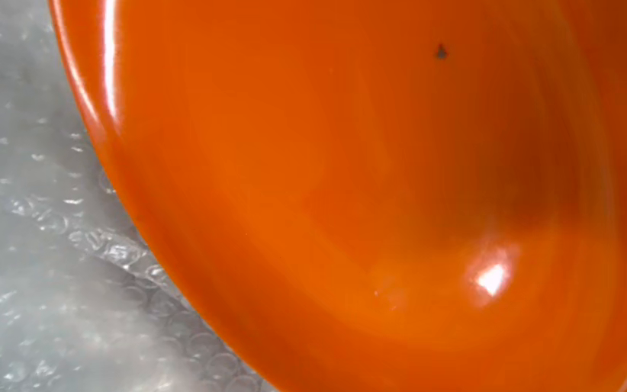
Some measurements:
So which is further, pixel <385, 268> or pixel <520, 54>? Pixel <385, 268>.
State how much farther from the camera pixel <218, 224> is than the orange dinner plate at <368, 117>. 0.04 m.
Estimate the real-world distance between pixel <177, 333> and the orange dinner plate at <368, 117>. 0.13 m.
